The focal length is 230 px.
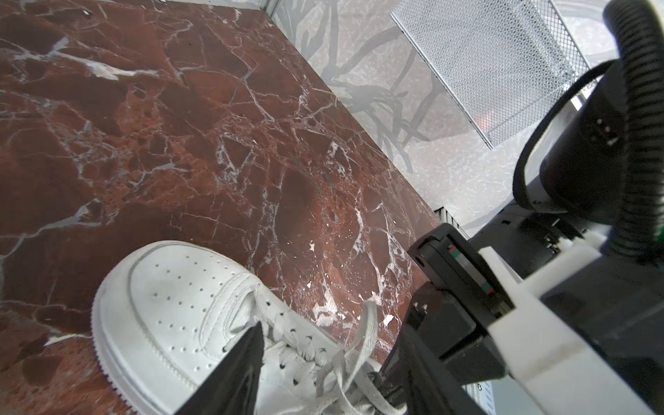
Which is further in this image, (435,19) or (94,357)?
(435,19)

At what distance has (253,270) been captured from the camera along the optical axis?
0.252 metres

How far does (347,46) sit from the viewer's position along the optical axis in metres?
0.610

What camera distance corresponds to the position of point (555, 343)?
0.063 meters

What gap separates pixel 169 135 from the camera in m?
0.261

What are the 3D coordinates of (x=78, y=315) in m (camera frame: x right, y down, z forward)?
(-0.173, 0.070, 0.159)

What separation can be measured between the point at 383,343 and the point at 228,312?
24.5cm

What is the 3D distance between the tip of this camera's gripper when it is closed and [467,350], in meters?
0.084

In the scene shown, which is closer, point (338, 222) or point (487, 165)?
point (338, 222)

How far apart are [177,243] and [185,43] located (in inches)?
12.54

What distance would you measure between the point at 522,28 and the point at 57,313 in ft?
2.334

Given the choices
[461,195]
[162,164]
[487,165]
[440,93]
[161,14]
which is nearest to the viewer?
[162,164]

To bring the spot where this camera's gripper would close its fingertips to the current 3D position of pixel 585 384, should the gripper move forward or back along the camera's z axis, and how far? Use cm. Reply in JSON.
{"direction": "back", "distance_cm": 3.6}

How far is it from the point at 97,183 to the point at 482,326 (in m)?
0.302

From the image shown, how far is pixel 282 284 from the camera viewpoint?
0.878ft

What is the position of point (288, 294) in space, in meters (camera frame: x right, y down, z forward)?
(-0.048, 0.094, 0.266)

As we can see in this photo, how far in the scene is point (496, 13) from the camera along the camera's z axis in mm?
433

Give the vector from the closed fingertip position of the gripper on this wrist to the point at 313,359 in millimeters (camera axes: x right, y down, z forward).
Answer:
(-11, 46, 63)

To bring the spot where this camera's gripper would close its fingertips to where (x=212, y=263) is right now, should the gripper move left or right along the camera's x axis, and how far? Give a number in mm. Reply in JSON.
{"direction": "left", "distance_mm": 88}

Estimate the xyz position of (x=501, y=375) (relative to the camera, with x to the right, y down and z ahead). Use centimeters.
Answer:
(8.9, 8.2, 12.1)

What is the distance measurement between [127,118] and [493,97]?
2.030 feet

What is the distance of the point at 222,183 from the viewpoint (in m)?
0.277

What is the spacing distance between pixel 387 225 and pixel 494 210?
0.440 meters

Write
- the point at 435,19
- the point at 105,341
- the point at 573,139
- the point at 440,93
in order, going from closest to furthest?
the point at 573,139 < the point at 105,341 < the point at 435,19 < the point at 440,93

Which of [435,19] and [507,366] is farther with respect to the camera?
[435,19]

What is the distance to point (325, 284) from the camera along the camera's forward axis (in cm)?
30.6

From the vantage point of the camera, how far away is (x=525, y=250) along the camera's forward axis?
0.143 meters
